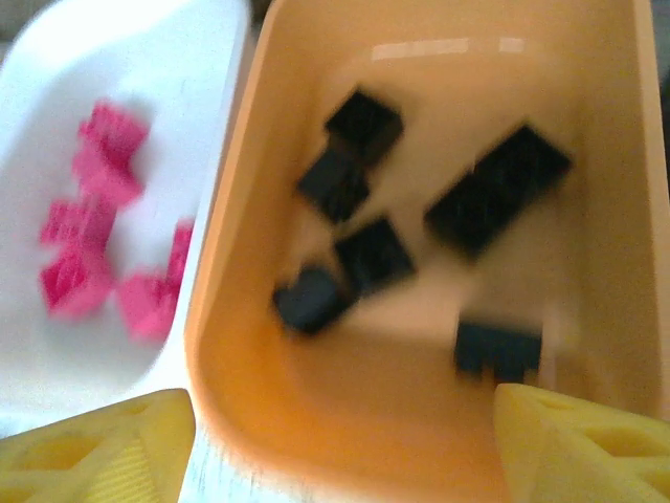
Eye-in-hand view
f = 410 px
[request] In the image from the wrist camera, what shift lines the gripper up on the orange-yellow tray at pixel x=618, y=210?
[reply] It needs 10.0 centimeters to the right and 2.4 centimeters up.
[request] Approach-axis distance from fingertips to the orange-yellow tray at pixel x=618, y=210, please.
[reply] About 6.8 centimeters, forward only.
